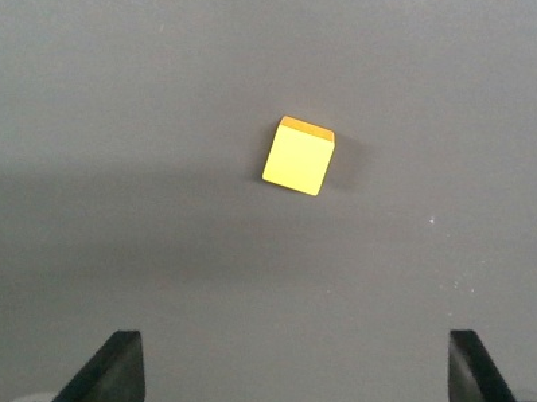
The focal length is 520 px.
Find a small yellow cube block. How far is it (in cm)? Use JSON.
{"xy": [303, 148], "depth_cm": 44.2}
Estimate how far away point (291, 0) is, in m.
0.461
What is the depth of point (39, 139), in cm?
49.2
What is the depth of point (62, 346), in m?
0.546
